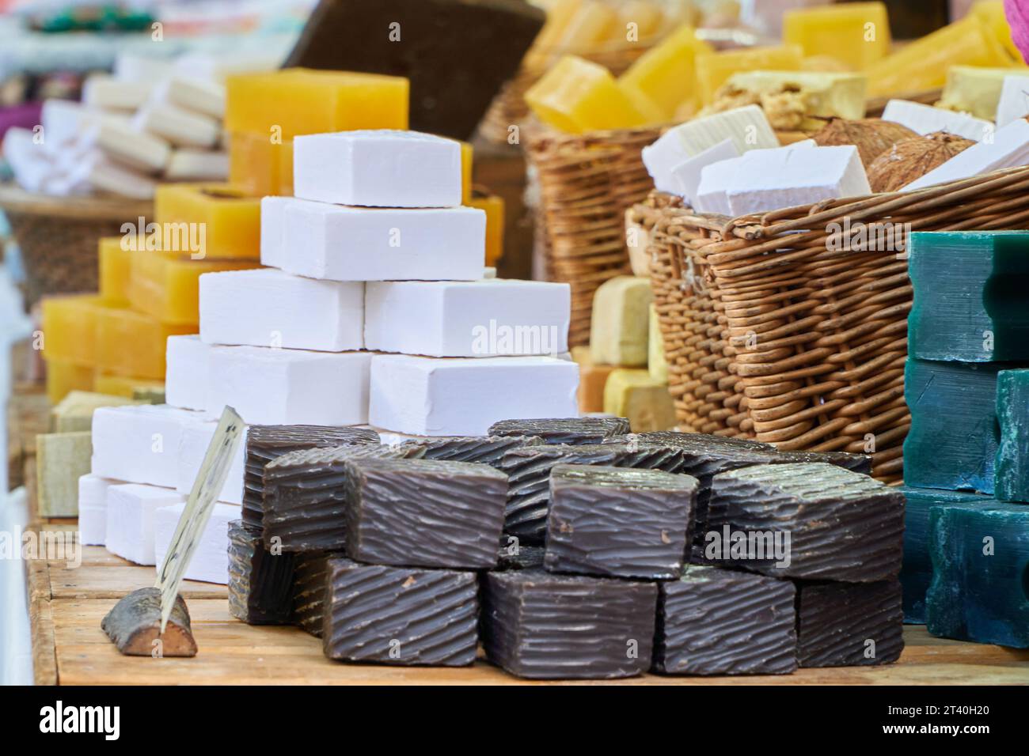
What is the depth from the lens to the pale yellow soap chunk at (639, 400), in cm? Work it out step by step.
Edges: (602, 400), (672, 400)
True span parallel to the image plane ≈ 14.4 cm
Apparent span = 672 - 602 = 70 px
Focal length ≈ 1430 px
Depth = focal length * true span / apparent span = 1430 * 14.4 / 70 = 294.2 cm
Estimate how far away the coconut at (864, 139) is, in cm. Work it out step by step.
Edges: (811, 137), (917, 134)
True span parallel to the image plane ≈ 19.8 cm
Apparent span = sqrt((917 - 811)^2 + (137 - 134)^2) = 106 px
Depth = focal length * true span / apparent span = 1430 * 19.8 / 106 = 267.1 cm
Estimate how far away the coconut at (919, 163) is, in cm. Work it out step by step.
Edges: (872, 191), (963, 137)
True span parallel to the image plane ≈ 18.1 cm
Apparent span = sqrt((963 - 872)^2 + (191 - 137)^2) = 106 px
Depth = focal length * true span / apparent span = 1430 * 18.1 / 106 = 244.2 cm
